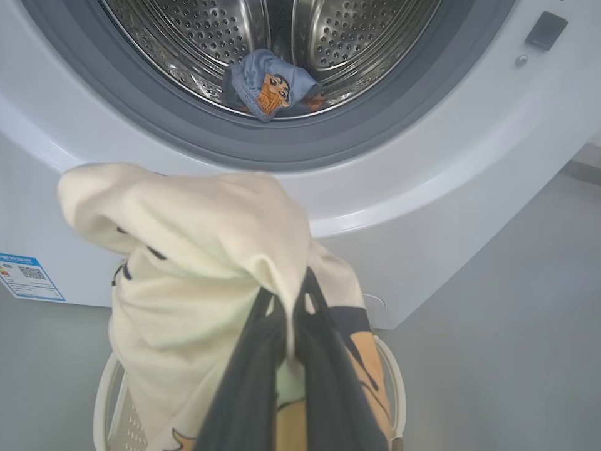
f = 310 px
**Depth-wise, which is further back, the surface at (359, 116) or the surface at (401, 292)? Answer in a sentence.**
That's the surface at (401, 292).

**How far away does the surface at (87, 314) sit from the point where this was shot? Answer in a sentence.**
It's roughly 44.3 centimeters from the lens.

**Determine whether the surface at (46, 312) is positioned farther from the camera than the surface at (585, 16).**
Yep.

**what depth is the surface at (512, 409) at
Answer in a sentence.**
I'd say 47.4 centimeters.

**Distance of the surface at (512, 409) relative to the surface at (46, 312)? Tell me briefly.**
About 72.1 centimeters.

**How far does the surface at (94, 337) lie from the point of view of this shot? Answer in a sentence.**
I'd estimate 42.6 centimeters.

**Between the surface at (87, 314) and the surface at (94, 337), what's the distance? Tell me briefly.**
Close to 3.8 centimeters.

